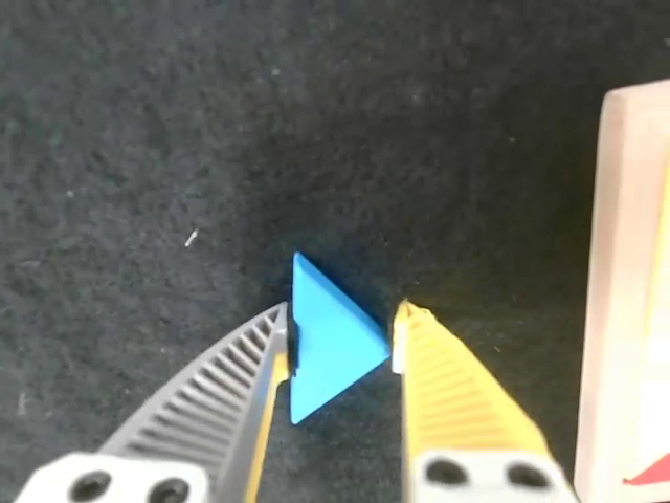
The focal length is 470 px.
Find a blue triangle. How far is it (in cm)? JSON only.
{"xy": [340, 341], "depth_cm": 10.8}
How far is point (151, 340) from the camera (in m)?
0.114
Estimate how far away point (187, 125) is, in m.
0.092
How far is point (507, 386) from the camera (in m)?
0.121
